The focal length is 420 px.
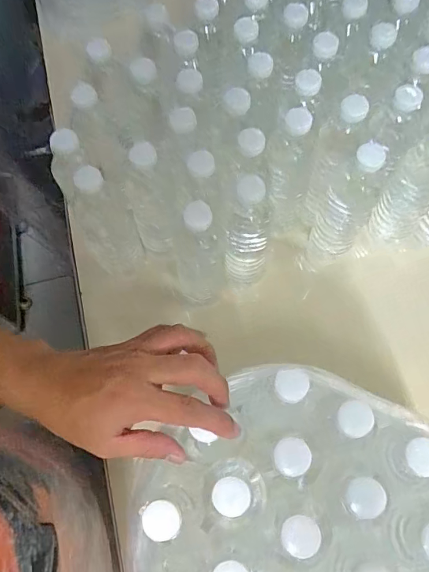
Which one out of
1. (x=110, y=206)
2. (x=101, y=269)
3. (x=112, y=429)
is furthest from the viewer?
(x=101, y=269)

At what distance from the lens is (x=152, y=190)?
0.469 meters

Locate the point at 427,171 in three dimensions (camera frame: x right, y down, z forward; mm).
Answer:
(235, -125, 494)

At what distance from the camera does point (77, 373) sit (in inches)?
12.04

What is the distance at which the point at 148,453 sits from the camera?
31.8 cm

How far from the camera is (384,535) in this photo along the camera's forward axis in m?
0.311

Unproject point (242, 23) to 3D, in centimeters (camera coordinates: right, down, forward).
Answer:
(2.9, -29.5, 50.8)

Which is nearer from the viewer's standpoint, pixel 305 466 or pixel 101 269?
pixel 305 466

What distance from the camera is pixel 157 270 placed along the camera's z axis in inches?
22.34

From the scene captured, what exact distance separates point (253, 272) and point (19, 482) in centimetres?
33.8

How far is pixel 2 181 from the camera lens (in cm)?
133.3

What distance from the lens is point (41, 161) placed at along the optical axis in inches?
50.13

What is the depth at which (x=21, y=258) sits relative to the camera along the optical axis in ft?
4.767

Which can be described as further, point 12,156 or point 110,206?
point 12,156

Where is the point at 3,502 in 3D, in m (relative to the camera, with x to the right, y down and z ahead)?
(-0.139, 0.143, 0.262)

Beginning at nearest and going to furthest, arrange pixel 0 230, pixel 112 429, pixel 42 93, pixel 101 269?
pixel 112 429 → pixel 101 269 → pixel 42 93 → pixel 0 230

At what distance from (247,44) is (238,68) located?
0.148 feet

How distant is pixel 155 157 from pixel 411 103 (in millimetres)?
268

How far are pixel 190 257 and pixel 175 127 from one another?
0.535 ft

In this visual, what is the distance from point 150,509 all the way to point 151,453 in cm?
4.1

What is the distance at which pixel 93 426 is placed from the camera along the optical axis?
0.294 meters

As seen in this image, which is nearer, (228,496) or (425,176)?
(228,496)

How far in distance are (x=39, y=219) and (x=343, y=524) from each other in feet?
4.435
